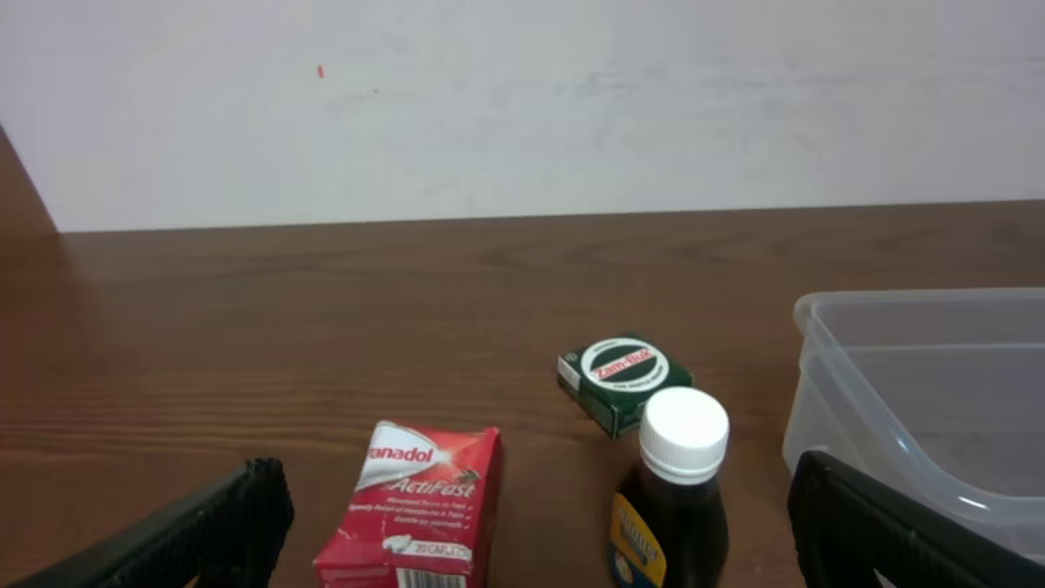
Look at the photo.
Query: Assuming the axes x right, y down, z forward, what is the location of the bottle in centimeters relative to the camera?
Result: (5.4, 9.0, 19.7)
